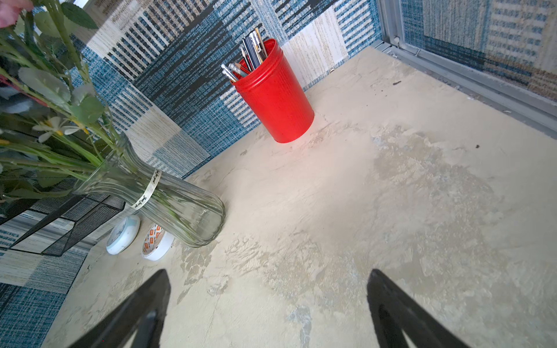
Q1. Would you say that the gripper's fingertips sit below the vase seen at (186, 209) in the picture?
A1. yes

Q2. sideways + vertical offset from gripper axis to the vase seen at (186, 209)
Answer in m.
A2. left 0.157 / down 0.119

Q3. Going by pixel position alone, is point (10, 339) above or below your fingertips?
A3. below

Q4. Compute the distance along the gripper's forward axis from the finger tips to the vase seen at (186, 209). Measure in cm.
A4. 21.5

